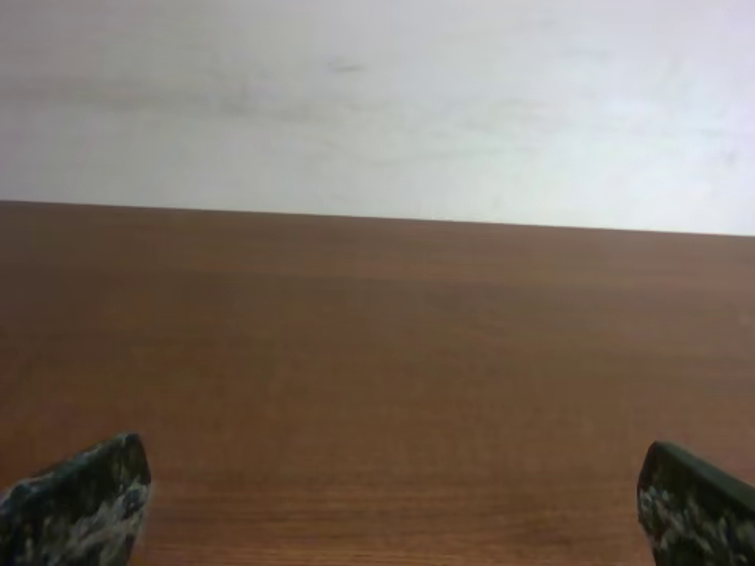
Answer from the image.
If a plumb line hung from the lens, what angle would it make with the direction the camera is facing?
59°

